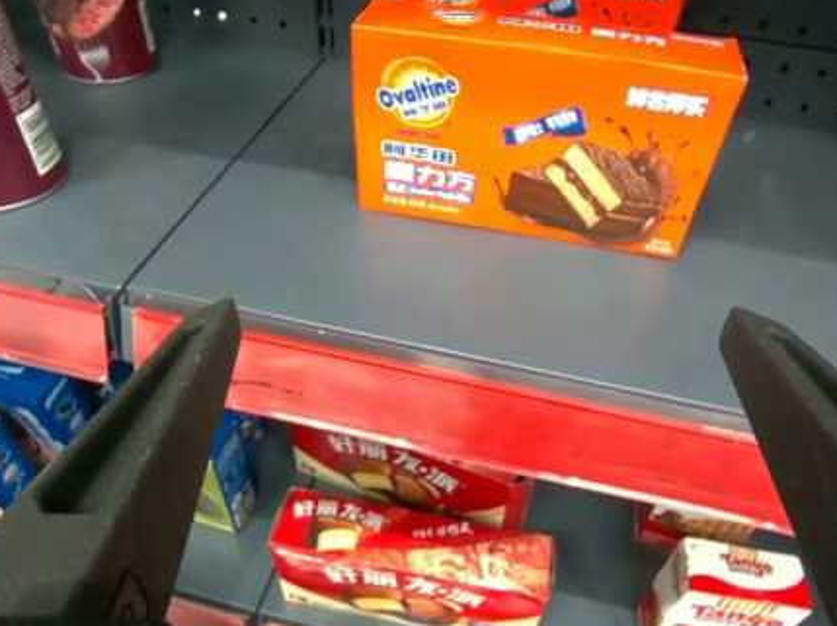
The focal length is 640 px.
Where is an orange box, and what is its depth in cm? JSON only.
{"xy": [545, 121], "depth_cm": 31.1}
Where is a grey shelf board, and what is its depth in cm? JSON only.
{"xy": [822, 248], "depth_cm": 36.6}
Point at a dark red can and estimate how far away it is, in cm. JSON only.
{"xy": [98, 22], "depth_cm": 41.8}
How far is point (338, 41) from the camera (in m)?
0.49
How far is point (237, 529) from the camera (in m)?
0.63
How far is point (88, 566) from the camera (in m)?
0.07
